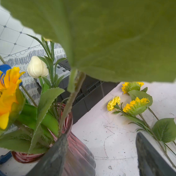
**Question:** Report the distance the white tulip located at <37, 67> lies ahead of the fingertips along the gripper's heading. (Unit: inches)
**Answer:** Approximately 5.3 inches

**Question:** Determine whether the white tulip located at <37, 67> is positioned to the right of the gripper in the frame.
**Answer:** No

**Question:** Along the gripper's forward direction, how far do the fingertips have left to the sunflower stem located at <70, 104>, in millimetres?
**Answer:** Approximately 8 millimetres

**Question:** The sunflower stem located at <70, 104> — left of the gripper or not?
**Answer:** Yes

